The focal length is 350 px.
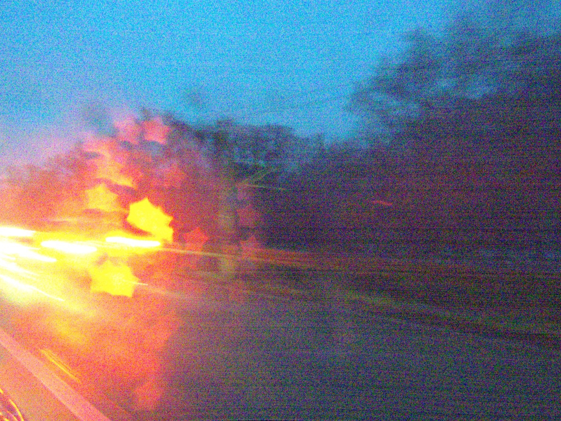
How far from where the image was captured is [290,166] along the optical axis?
177 ft

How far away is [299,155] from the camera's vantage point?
51.0m

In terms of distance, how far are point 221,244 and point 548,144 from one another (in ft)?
85.1

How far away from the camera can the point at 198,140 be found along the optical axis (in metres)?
48.8

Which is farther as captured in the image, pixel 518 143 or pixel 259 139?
pixel 259 139

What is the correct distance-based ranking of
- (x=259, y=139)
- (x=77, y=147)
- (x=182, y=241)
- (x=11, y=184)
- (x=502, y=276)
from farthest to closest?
1. (x=11, y=184)
2. (x=77, y=147)
3. (x=259, y=139)
4. (x=182, y=241)
5. (x=502, y=276)

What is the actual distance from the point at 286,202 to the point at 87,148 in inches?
1615

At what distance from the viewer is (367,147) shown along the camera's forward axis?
38982 mm

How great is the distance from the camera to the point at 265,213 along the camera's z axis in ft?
123

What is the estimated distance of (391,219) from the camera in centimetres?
2736

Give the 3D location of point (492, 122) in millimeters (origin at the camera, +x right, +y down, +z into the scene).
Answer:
(10602, -4286, 18051)

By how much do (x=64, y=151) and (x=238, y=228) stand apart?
150 feet

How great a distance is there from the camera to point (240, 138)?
4996cm

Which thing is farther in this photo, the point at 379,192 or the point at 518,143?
the point at 379,192

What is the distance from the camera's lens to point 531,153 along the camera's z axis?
2938cm

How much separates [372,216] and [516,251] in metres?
14.1

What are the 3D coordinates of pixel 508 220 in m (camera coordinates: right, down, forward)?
(21.33, 0.88, 33.86)

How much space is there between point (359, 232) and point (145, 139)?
111 ft

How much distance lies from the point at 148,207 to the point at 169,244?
45634 millimetres

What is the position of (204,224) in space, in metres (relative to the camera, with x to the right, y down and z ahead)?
(-10.17, 1.84, 46.40)

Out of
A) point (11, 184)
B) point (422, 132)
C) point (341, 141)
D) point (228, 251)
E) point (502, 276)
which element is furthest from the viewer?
point (11, 184)

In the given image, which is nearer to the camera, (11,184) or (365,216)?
(365,216)

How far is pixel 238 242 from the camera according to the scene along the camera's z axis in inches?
308
